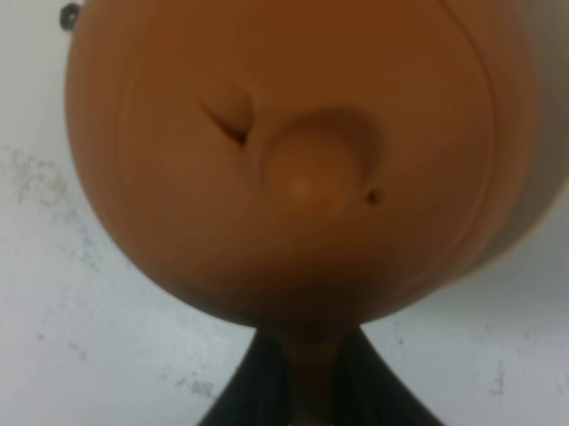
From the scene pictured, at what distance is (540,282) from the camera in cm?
14.4

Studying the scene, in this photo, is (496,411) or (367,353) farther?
(496,411)

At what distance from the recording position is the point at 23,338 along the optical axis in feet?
0.58

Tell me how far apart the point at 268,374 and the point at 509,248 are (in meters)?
0.08

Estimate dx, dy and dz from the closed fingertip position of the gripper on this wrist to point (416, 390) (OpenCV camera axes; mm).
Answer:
(34, 19, 36)

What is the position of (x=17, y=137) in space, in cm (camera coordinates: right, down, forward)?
(-8.2, -2.5, 16.7)

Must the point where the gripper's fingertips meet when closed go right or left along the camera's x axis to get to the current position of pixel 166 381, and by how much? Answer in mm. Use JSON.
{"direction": "left", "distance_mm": 41}

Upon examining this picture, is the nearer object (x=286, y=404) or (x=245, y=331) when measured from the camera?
(x=286, y=404)

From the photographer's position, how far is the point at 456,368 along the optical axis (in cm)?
15.2

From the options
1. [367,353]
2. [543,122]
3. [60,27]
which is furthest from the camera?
[60,27]

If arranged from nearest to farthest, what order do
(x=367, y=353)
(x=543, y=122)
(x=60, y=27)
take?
(x=367, y=353) → (x=543, y=122) → (x=60, y=27)

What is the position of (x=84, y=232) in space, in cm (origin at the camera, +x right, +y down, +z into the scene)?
(-6.2, 0.5, 16.8)

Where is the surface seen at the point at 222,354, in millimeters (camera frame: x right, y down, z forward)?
(-19, 43, 166)

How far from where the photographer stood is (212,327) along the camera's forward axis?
165mm

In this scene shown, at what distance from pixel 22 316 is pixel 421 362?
12.7cm

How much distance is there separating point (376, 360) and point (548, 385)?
78 millimetres

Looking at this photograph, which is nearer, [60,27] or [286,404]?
[286,404]

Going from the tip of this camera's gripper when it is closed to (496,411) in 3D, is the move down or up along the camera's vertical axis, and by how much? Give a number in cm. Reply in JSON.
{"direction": "down", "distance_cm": 2.4}

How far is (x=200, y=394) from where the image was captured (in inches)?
6.67

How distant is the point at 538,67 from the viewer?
0.13 meters

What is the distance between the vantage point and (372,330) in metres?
0.16

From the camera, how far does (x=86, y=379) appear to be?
6.94 inches

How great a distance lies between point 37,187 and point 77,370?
0.199 ft

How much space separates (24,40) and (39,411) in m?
0.12

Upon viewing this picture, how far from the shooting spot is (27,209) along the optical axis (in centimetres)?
17.0

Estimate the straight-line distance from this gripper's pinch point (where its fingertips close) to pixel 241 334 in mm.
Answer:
47

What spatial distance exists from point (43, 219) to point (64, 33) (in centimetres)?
5.7
